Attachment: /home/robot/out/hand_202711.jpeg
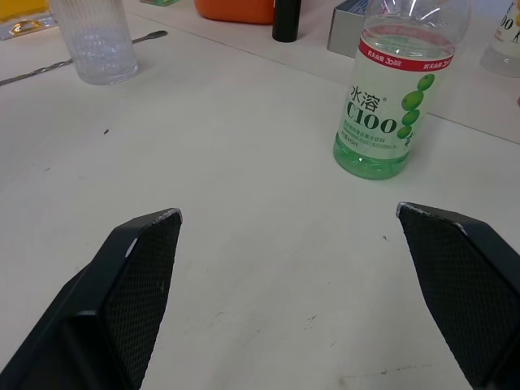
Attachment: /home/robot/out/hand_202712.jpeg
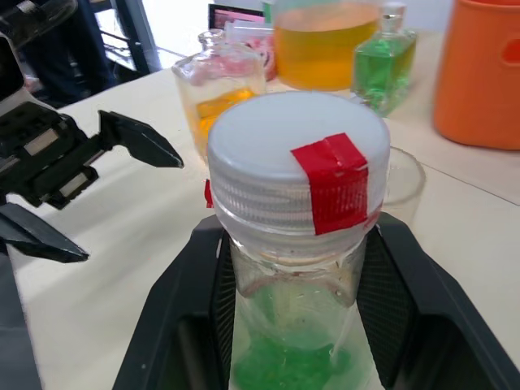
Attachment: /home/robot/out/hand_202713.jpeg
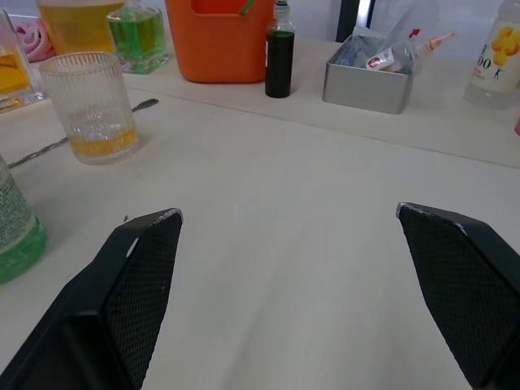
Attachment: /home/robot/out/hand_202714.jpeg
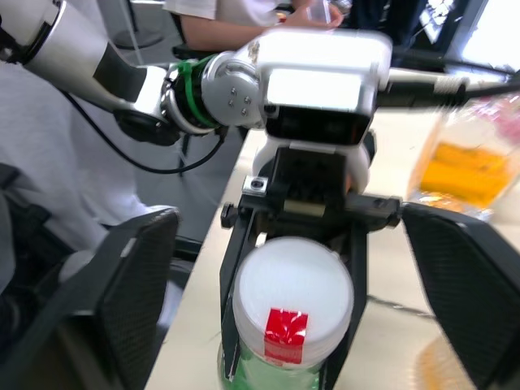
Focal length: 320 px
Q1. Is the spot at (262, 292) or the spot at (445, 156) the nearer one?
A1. The spot at (262, 292)

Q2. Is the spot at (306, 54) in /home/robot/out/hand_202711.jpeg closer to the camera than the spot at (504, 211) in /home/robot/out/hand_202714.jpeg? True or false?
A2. False

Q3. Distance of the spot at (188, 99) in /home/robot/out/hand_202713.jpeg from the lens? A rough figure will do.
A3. ~46 centimetres

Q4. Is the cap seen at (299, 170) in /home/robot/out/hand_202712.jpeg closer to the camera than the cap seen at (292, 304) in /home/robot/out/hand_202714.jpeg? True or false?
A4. True

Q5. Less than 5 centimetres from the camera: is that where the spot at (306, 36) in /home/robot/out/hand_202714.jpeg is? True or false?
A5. False

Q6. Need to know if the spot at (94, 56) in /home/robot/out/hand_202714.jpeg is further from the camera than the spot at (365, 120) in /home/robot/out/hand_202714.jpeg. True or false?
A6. True

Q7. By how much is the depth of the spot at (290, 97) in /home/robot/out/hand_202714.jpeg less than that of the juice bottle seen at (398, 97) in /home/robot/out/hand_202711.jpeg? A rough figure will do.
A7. 11 centimetres

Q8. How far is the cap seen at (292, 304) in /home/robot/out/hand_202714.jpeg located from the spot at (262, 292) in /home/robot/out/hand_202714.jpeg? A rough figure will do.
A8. ~1 centimetre

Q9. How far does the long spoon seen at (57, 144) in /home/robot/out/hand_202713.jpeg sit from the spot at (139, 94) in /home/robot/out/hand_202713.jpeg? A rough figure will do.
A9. ~16 centimetres

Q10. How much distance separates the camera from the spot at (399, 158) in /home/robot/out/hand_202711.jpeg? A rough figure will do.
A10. ~26 centimetres

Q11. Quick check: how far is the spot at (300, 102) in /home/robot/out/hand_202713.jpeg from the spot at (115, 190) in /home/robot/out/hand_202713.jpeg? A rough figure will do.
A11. ~27 centimetres

